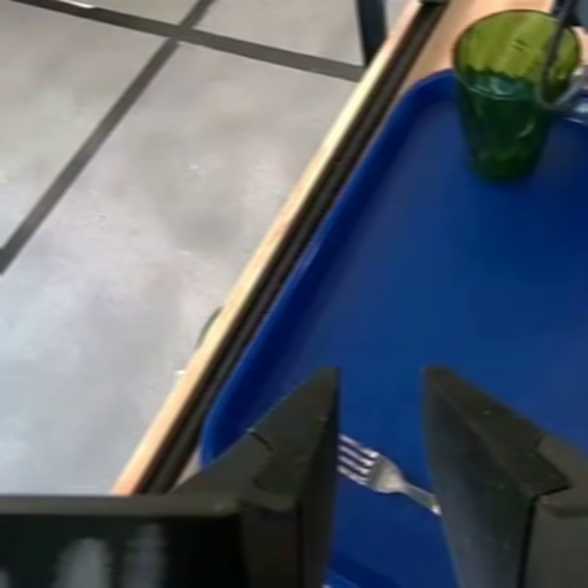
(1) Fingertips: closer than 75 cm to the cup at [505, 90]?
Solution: Yes.
